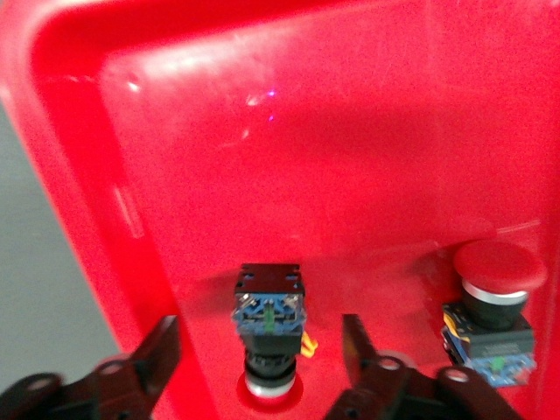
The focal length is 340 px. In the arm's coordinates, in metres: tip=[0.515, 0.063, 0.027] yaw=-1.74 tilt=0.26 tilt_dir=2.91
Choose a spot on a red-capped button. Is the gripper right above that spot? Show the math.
Red-capped button: pixel (499, 267)
Where the gripper would land: (262, 334)
Error right in the picture ≈ 0.117 m
Error up in the picture ≈ 0.032 m
Picture right, in the arm's axes = (cos(yaw), sin(yaw)) = (cos(-1.74), sin(-1.74)) = (-0.168, -0.986)
Picture up, in the arm's axes = (-sin(yaw), cos(yaw)) = (0.986, -0.168)
Move = error right × picture right + error up × picture up = 0.117 × (-0.168, -0.986) + 0.032 × (0.986, -0.168) = (0.012, -0.121) m
Goal = tip + move = (0.515, 0.063) + (0.012, -0.121) = (0.527, -0.058) m
Length of the move = √(0.012² + (-0.121)²) = 0.122 m
Lined up (within 0.02 m)? 0.122 ≥ 0.02, so no
